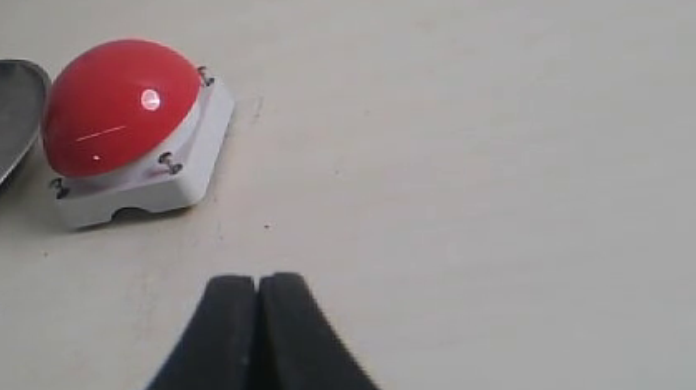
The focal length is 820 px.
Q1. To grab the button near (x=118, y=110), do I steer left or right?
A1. left

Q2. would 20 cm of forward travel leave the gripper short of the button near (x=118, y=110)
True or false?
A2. true

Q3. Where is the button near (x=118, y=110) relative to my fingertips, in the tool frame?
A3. left: 6.3 cm, down: 6.9 cm, forward: 28.1 cm

